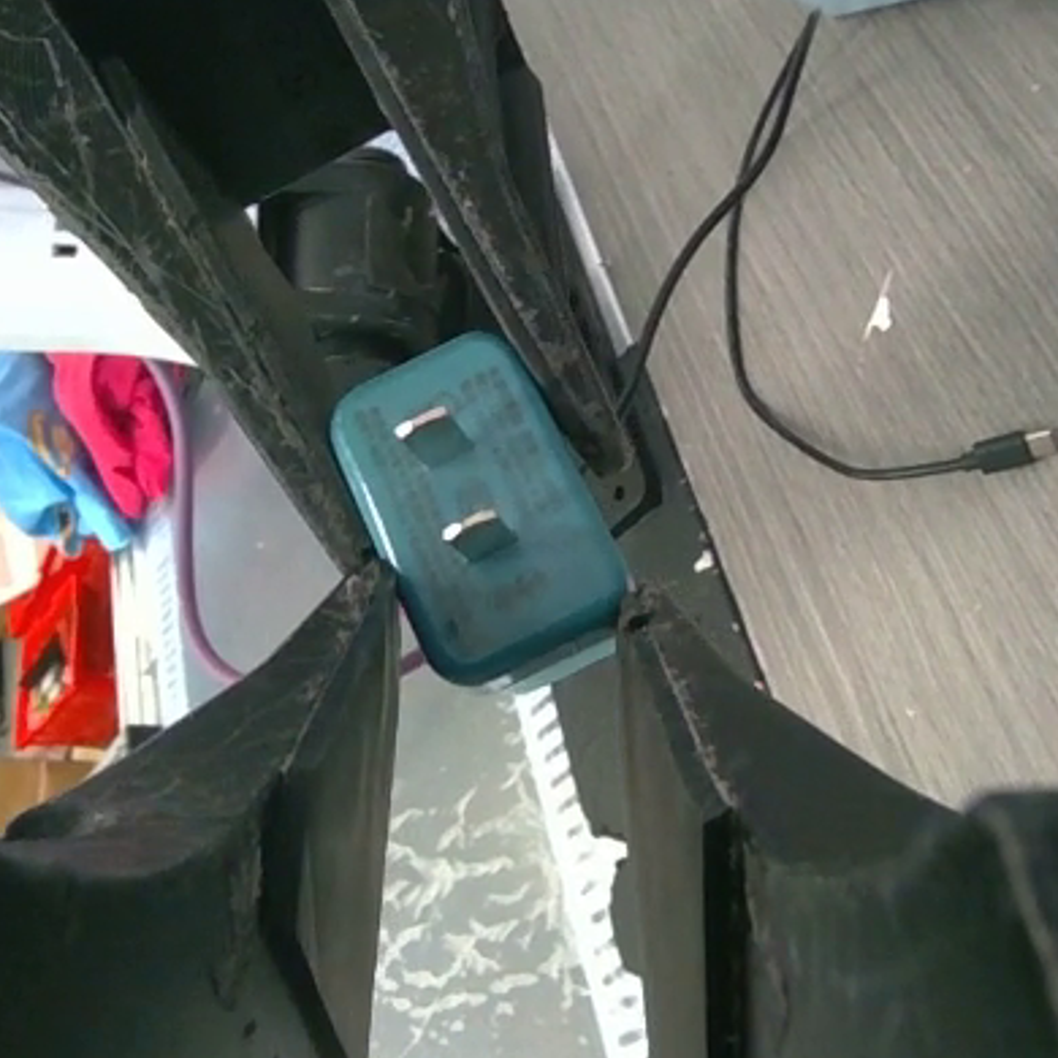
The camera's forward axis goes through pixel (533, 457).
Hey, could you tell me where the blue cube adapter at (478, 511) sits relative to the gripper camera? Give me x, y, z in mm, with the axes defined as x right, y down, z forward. (-7, 6, 140)
